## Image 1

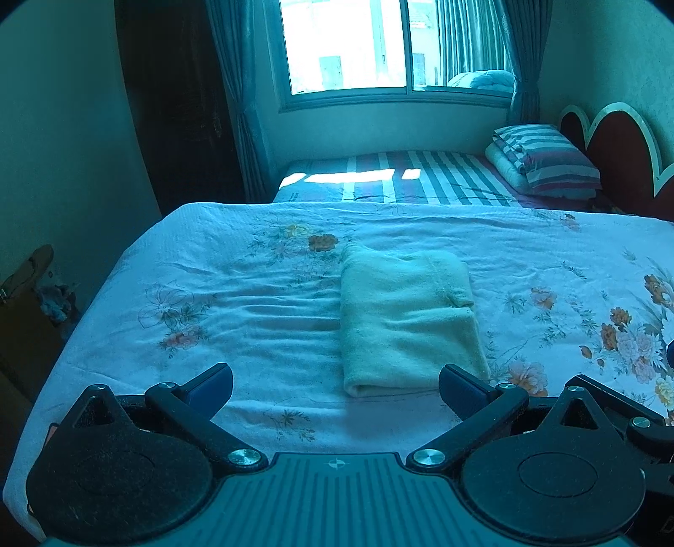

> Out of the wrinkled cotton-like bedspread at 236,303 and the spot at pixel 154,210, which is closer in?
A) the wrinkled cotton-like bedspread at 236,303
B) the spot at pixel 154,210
A
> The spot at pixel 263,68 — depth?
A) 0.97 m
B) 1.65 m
B
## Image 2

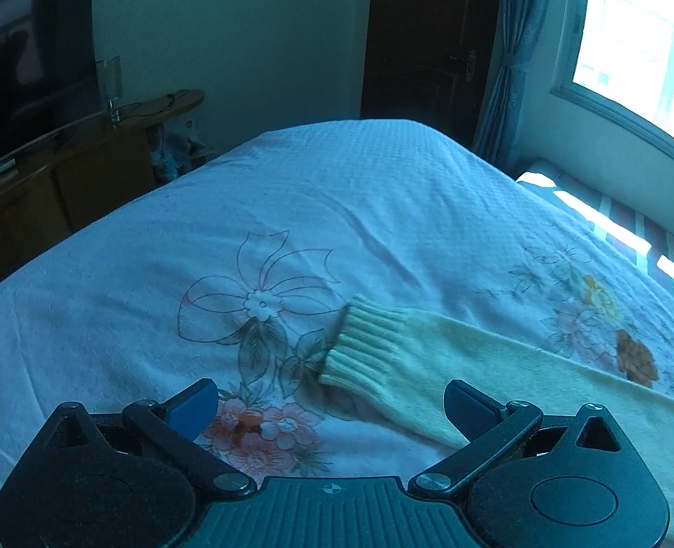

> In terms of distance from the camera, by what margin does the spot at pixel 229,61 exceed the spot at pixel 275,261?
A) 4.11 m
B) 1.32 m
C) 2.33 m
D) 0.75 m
B
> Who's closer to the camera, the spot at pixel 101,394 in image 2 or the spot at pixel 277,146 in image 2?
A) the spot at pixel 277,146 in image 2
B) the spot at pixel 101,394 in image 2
B
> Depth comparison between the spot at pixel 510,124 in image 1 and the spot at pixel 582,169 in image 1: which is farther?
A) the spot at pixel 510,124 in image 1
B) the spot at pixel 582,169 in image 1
A
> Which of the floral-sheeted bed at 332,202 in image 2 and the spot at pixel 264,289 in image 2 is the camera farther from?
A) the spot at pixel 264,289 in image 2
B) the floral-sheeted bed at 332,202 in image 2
B
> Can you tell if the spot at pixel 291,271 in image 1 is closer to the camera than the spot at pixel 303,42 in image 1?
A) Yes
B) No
A
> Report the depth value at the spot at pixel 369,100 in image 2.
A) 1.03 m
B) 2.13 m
B
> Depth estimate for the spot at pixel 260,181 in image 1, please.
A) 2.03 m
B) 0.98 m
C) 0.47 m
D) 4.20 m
A
